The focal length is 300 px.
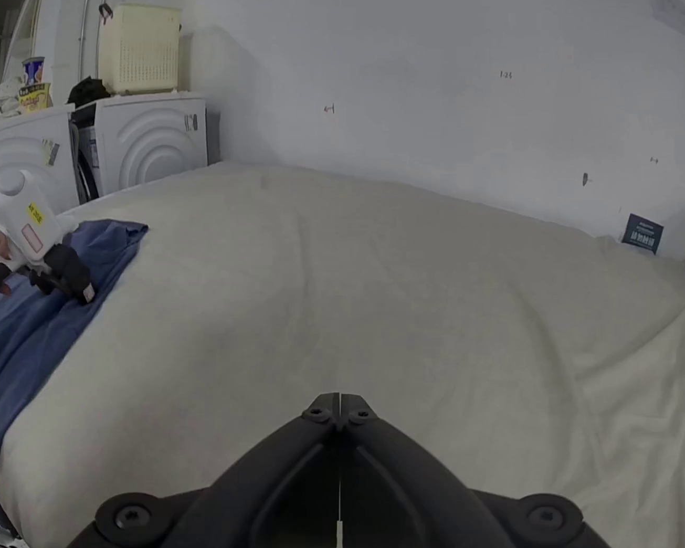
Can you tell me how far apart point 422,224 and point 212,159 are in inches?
50.64

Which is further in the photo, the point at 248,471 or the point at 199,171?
the point at 199,171

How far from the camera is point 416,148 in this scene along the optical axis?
99.6cm

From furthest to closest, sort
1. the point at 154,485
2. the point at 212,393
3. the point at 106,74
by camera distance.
the point at 106,74 → the point at 212,393 → the point at 154,485

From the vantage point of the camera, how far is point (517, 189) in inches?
35.20

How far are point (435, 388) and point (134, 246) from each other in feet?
1.679

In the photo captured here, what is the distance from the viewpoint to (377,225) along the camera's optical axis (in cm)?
60.1

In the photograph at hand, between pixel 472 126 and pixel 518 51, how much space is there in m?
0.329

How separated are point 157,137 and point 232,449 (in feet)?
4.049

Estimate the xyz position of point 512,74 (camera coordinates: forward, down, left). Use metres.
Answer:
(0.735, -0.655, -0.567)

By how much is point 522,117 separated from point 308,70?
83.4 centimetres

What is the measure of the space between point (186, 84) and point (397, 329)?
1.763 meters

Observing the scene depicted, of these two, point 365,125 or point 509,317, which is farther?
point 365,125

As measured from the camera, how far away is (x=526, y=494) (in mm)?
160

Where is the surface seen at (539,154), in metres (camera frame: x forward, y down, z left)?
(0.811, -0.399, -0.666)

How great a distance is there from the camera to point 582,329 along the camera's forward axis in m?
0.328

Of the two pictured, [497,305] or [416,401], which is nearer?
[416,401]

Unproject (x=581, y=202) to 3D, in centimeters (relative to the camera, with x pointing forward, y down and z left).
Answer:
(80.1, -24.0, -83.1)

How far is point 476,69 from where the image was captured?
0.782 m

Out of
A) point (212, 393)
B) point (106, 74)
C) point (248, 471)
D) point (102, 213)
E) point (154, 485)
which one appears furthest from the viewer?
point (106, 74)

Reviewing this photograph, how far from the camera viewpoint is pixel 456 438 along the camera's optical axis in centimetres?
21.1

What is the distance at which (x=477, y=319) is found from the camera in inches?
13.69

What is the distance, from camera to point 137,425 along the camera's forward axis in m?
0.192
